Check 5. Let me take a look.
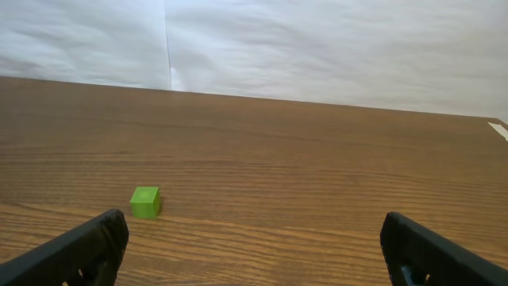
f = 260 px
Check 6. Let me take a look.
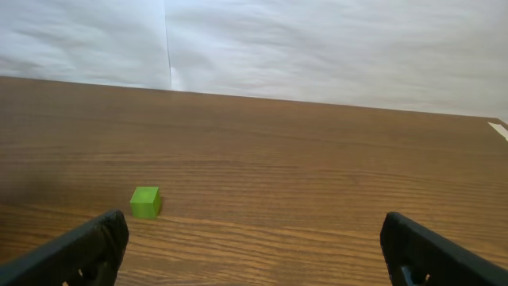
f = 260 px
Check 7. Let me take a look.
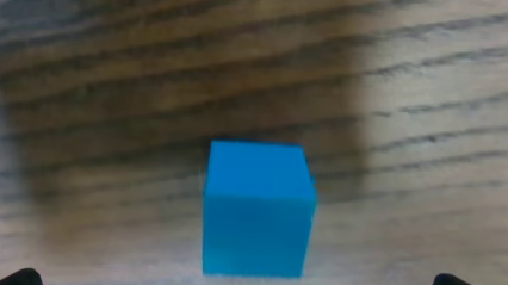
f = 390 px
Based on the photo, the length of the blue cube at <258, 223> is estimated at 36mm.
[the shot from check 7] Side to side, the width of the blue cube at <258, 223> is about 26mm.
